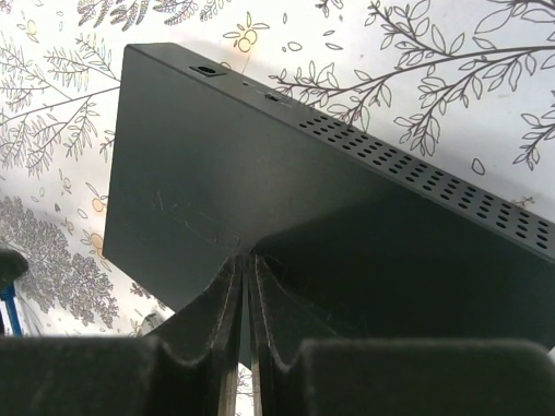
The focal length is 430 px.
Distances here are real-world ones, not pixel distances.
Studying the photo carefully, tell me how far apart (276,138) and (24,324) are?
1.020ft

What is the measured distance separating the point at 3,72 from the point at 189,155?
165 mm

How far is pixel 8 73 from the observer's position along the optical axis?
0.768 feet

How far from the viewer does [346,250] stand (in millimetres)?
129

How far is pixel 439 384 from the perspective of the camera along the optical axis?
1.27 inches

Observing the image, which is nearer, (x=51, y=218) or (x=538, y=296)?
(x=538, y=296)

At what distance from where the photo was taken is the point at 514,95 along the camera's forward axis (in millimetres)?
119

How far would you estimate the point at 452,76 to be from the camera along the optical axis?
125 mm

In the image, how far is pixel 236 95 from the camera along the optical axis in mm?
135

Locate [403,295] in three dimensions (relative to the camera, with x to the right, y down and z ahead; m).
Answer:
(0.036, 0.025, 0.124)

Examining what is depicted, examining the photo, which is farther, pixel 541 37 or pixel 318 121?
pixel 318 121

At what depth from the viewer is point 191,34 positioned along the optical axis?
0.16 meters

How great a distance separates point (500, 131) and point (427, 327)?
0.192ft

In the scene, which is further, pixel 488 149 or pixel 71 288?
pixel 71 288

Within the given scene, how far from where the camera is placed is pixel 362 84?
13.8cm

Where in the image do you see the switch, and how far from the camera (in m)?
[228, 163], 0.142 m

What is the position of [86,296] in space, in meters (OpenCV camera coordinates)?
(-0.123, 0.057, 0.267)

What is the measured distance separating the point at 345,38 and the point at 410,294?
0.08m
